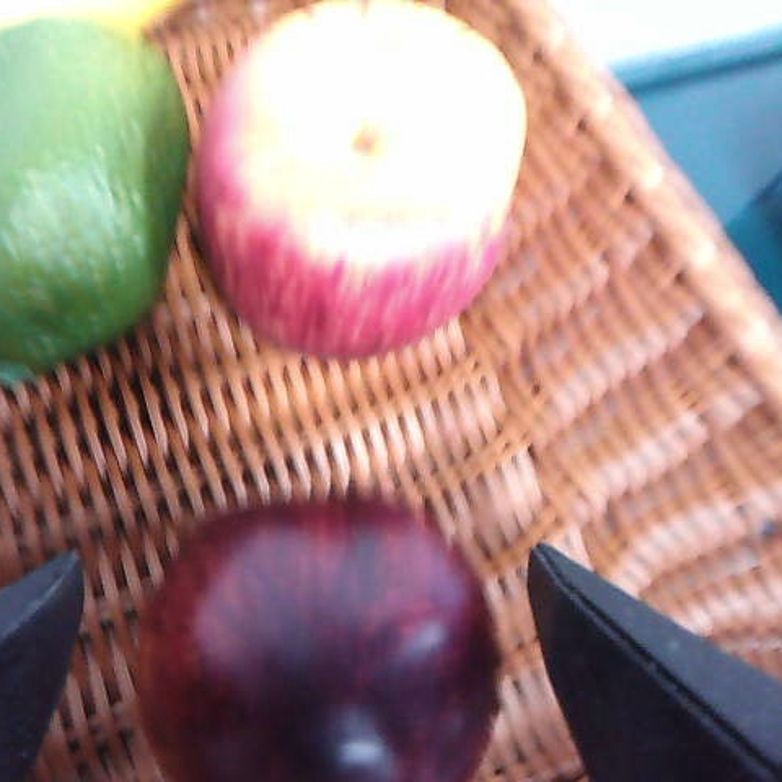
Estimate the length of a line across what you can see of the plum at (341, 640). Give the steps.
Physical span ≈ 5.9 cm
Edge pixels: (140, 640), (496, 640)
Span in pixels = 496 − 140 = 356 px
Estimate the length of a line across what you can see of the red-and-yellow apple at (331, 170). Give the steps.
Physical span ≈ 6.4 cm
Edge pixels: (197, 142), (510, 209)
Span in pixels = √((510 − 197)² + (209 − 142)²) = 320 px
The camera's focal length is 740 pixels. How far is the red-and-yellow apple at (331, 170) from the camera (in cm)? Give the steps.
Distance = focal length × physical span ÷ span in pixels = 740 × 6.4 ÷ 320 = 14.8 cm
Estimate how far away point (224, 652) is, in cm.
11.2
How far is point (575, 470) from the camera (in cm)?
18.4
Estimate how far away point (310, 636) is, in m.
0.108
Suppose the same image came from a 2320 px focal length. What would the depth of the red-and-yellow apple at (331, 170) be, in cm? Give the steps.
Distance = focal length × physical span ÷ span in pixels = 2320 × 6.4 ÷ 320 = 46.4 cm
